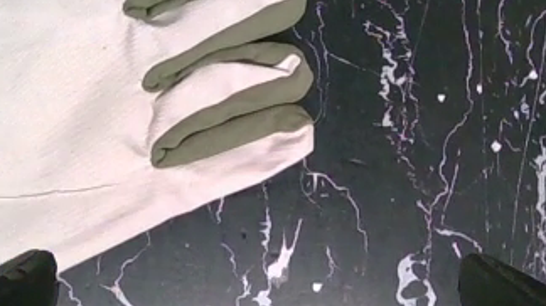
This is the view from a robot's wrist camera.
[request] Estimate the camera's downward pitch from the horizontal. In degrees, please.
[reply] 68
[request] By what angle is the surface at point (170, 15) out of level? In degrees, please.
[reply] 12
